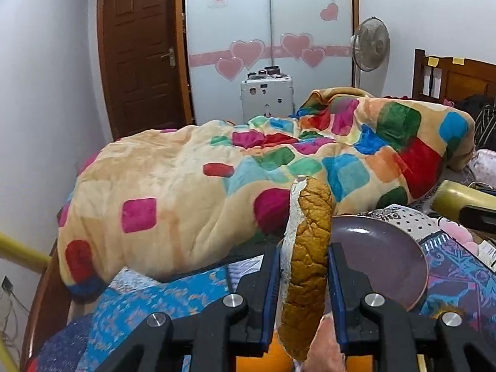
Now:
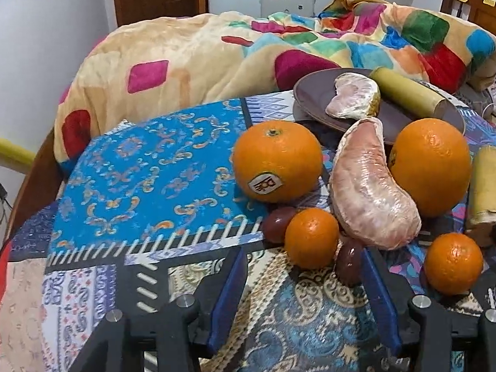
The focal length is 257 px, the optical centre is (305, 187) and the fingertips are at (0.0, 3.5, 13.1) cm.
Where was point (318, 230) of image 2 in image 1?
out of view
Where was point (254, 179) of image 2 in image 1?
out of view
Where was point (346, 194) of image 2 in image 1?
out of view
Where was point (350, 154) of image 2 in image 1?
[314, 355]
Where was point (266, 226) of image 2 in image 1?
out of view
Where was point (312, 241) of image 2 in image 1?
out of view
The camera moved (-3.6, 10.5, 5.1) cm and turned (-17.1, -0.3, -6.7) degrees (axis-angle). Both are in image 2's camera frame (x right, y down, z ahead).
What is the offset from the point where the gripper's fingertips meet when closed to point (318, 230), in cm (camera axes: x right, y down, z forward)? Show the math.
Match in image 1: out of view, so can't triangulate
Depth by eye ≈ 12.8 cm
Right of the camera = (x - centre x) * depth / focal length = (318 - 305) * 12.8 / 257 = 0.6 cm
Down from the camera = (y - centre y) * depth / focal length = (230 - 187) * 12.8 / 257 = 2.1 cm
From the fingertips = (right, down, depth) - fingertips = (0.6, 2.1, 12.8) - (0.0, 3.5, 13.1) = (0.6, -1.4, -0.3) cm
Is that point where the fingertips would close? maybe
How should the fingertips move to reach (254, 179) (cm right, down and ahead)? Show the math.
Match in image 1: out of view, so can't triangulate
Depth by eye ≈ 15.2 cm
Right of the camera = (x - centre x) * depth / focal length = (254 - 305) * 15.2 / 257 = -3.0 cm
Down from the camera = (y - centre y) * depth / focal length = (179 - 187) * 15.2 / 257 = -0.5 cm
From the fingertips = (right, down, depth) - fingertips = (-3.0, -0.5, 15.2) - (0.0, 3.5, 13.1) = (-3.0, -4.0, 2.1) cm
Is that point where the fingertips would close? no
